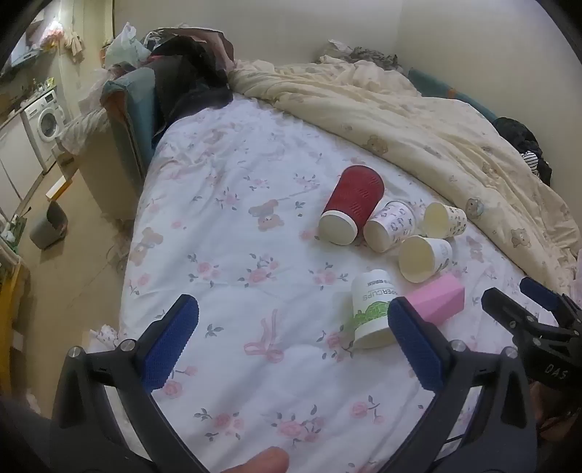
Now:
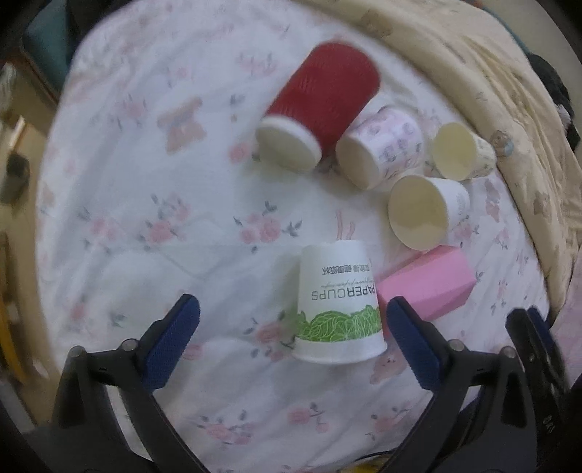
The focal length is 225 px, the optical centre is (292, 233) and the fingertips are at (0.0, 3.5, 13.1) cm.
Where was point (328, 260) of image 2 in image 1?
[369, 279]
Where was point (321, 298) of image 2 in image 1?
[369, 297]
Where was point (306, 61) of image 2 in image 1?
[340, 180]
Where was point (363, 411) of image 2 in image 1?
[410, 402]
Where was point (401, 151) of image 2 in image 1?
[400, 224]
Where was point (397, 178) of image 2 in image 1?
[401, 242]
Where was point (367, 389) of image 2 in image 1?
[409, 381]
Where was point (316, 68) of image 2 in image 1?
[348, 185]
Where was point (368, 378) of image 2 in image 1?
[408, 373]
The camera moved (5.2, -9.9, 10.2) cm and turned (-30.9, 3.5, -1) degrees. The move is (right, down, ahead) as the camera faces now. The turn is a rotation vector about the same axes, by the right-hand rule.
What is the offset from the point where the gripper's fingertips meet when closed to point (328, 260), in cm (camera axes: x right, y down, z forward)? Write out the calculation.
Same point in image 1: (369, 279)
Lens distortion: small
Without the rotation = (369, 279) rotated by (30.9, -3.5, 1) degrees = (356, 156)
Disparity in y = 156 − 260 = -104 px
Pixels from centre = 156 − 233 = -77 px
Depth = (focal length × move down − pixels from centre × move ahead) / disparity = (225 × (-9.9) − (-77) × 10.2) / (-104) = (-2227.5 − (-785.4)) / (-104) = -1442.1 / (-104) = 13.9 cm
Right of the camera = (x − centre x) × depth / focal length = (328 − 292) × 13.9 / 225 = 2.2 cm
Down from the camera = (y − centre y) × depth / focal length = (260 − 233) × 13.9 / 225 = 1.7 cm
Offset = (right, down, depth) − fingertips = (2.2, 1.7, 13.9) − (0.0, 3.5, 13.1) = (2.2, -1.8, 0.8) cm
Between the fingers? maybe
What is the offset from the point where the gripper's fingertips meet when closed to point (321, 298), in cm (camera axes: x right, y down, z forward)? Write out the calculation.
Same point in image 1: (369, 297)
Lens distortion: small
Without the rotation = (369, 297) rotated by (30.9, -3.5, 1) degrees = (353, 174)
Disparity in y = 174 − 298 = -124 px
Pixels from centre = 174 − 233 = -59 px
Depth = (focal length × move down − pixels from centre × move ahead) / disparity = (225 × (-9.9) − (-59) × 10.2) / (-124) = (-2227.5 − (-601.8)) / (-124) = -1625.7 / (-124) = 13.1 cm
Right of the camera ≈ 1.8 cm
Down from the camera ≈ 3.9 cm
Offset = (right, down, depth) − fingertips = (1.8, 3.9, 13.1) − (0.0, 3.5, 13.1) = (1.8, 0.4, 0.0) cm
Between the fingers? yes
